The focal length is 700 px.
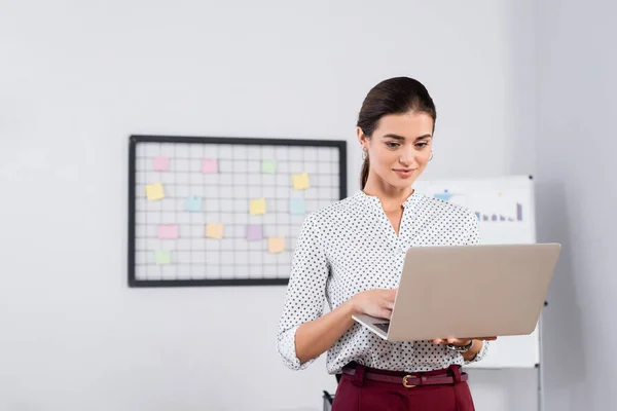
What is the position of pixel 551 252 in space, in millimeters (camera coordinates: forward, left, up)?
(1186, -413, -80)

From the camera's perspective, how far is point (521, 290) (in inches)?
47.7

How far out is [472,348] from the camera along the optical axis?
138cm

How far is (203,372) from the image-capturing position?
116 inches

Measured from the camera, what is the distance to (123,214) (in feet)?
9.56

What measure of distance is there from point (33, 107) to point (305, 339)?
202cm

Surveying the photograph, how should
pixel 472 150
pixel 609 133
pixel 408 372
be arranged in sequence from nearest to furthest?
pixel 408 372
pixel 609 133
pixel 472 150

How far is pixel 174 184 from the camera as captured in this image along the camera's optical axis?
2.96m

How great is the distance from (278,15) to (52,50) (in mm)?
964

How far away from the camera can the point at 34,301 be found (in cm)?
282

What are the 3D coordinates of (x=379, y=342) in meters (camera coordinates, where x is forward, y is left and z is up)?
(1.33, -0.14, -0.26)

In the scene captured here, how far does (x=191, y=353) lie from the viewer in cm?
294

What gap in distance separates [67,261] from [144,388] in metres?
0.62

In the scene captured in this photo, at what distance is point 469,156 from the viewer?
3225mm

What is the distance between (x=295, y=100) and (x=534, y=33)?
3.95 feet

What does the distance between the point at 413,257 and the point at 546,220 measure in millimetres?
2239

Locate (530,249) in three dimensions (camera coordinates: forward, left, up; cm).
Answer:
(117, -37, -7)

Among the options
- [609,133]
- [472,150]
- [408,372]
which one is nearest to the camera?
[408,372]

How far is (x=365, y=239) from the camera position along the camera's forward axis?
1.42m

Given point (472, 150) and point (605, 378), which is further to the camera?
point (472, 150)

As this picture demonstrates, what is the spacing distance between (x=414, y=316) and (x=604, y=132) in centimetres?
189

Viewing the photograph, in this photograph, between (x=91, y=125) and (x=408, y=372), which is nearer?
(x=408, y=372)
